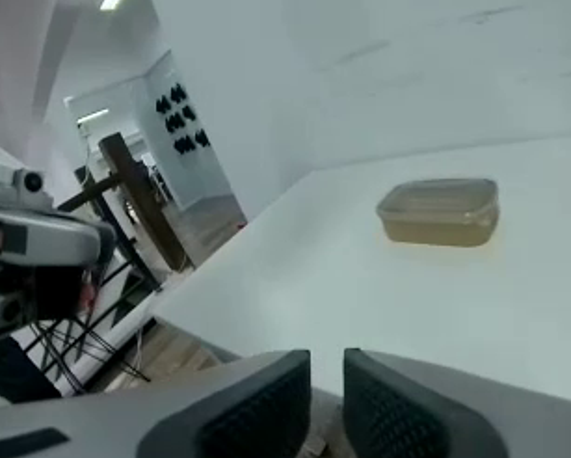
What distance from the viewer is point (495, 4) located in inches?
14.47

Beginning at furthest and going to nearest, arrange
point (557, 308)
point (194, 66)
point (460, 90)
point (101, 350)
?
point (101, 350), point (194, 66), point (460, 90), point (557, 308)

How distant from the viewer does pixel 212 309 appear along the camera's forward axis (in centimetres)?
43.9

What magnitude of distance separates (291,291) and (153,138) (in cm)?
426.9

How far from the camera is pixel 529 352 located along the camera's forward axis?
0.17 meters

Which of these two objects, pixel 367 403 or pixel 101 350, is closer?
pixel 367 403

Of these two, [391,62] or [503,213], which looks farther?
[391,62]

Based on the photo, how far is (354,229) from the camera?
46.6cm

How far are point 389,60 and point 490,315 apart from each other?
594 mm

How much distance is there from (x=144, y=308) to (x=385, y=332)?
78.58 inches

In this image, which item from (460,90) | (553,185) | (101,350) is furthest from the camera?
(101,350)

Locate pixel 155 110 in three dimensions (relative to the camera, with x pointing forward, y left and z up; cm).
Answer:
(384.2, 196.1, 171.6)

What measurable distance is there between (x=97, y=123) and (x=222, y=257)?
13.273 ft

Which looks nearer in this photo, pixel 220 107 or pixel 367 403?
pixel 367 403

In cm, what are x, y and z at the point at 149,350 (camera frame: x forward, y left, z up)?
(162.1, 84.8, -75.1)

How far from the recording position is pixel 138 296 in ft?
6.65

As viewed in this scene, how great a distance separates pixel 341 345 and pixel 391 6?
2.218 ft

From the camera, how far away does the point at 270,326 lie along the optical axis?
1.156 ft

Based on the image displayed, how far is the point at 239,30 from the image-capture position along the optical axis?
0.75 meters

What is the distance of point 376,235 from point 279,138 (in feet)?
1.90

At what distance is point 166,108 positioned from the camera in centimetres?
372.1

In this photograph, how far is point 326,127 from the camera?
76.7 centimetres

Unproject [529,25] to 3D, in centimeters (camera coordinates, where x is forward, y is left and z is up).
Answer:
(34.9, -46.8, 40.2)
